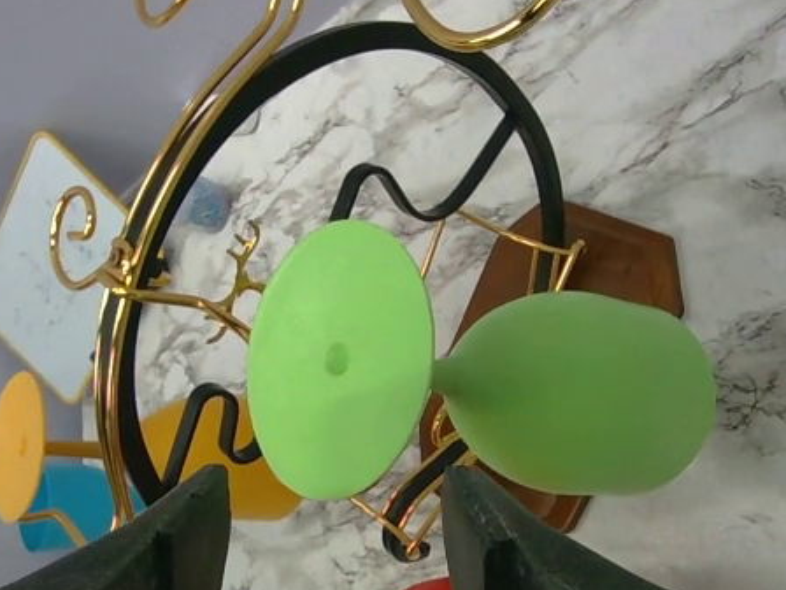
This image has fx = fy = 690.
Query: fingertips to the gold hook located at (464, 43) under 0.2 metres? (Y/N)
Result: Y.
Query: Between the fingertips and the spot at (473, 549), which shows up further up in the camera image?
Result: The fingertips.
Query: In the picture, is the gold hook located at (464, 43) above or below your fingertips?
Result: Above.
